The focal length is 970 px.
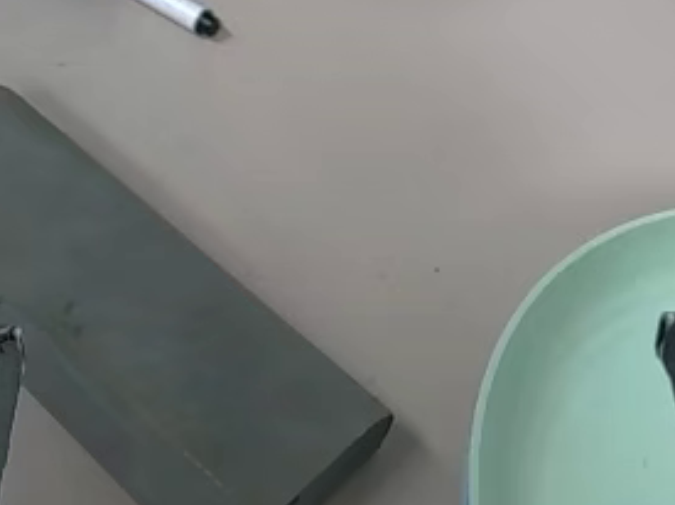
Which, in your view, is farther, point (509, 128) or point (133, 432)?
point (509, 128)

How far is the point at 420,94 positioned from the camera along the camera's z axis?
1.033ft

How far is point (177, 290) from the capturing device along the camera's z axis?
232mm

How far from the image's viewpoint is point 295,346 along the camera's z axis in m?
0.23

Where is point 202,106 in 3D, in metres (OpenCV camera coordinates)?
(-0.042, -0.045, 0.295)

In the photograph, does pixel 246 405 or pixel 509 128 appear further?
pixel 509 128

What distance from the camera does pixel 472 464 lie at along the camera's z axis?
0.664 feet

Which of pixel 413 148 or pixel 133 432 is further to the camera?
pixel 413 148

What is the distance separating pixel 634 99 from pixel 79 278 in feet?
0.65

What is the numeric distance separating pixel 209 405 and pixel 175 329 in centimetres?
2.1

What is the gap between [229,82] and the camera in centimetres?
30.4

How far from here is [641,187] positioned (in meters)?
0.31

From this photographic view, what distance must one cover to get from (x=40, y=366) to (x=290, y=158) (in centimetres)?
10.2

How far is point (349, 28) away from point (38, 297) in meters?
0.15

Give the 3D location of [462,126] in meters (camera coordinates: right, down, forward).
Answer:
(0.039, -0.040, 0.309)

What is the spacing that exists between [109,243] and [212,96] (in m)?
0.08

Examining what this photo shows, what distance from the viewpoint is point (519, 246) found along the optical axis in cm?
28.5

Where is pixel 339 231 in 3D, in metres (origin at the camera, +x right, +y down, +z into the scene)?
(0.000, -0.006, 0.276)

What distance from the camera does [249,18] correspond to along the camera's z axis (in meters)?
0.32

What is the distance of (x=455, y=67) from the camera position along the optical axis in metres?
0.32

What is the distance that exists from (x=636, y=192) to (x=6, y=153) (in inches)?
7.41
